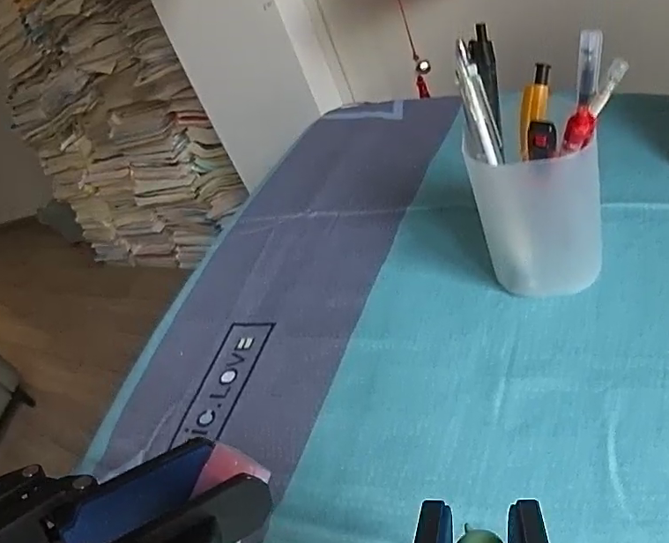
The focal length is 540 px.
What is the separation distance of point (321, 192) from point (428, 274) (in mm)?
161

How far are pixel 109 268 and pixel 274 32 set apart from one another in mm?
1267

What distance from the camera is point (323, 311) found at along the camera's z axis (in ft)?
1.190

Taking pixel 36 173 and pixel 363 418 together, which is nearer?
pixel 363 418

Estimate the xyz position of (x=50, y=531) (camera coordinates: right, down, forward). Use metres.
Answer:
(-0.099, 0.076, 0.147)

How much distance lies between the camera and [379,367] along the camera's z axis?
0.310 metres

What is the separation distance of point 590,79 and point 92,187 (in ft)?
4.987

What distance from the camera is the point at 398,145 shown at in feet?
1.603

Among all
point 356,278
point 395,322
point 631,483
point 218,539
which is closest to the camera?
point 218,539

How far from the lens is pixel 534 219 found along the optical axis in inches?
10.35

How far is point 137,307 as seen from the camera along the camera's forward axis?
4.965 feet

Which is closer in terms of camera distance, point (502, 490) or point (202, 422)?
point (502, 490)

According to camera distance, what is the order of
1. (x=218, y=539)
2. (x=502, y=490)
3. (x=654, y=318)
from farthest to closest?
(x=654, y=318), (x=502, y=490), (x=218, y=539)

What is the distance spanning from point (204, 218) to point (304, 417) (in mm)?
1094

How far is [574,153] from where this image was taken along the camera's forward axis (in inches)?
9.23

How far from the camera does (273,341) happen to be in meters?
0.362

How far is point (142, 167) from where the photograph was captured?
1305 mm

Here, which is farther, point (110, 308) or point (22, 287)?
point (22, 287)

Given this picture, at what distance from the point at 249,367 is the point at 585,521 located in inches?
9.05

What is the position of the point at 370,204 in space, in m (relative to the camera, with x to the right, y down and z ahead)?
(0.027, -0.054, 0.433)

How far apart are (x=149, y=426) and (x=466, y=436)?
221 mm

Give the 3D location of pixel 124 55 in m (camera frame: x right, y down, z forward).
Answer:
(-0.466, -0.467, 1.038)

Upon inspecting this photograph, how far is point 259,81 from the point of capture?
826 millimetres
